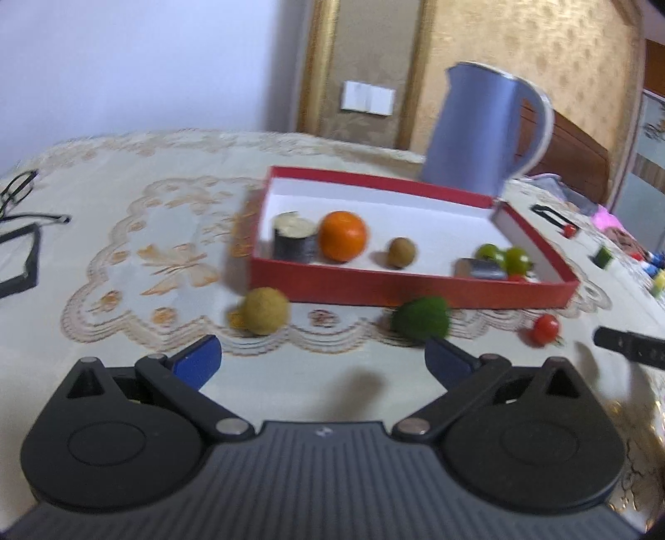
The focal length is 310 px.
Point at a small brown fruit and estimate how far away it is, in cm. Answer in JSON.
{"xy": [402, 250], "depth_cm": 24.9}
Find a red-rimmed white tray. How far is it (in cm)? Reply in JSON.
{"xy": [447, 222], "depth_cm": 35.8}
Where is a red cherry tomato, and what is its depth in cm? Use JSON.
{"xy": [545, 327], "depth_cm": 19.6}
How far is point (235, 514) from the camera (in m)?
0.036
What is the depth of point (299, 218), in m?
0.240
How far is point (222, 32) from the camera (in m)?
0.683
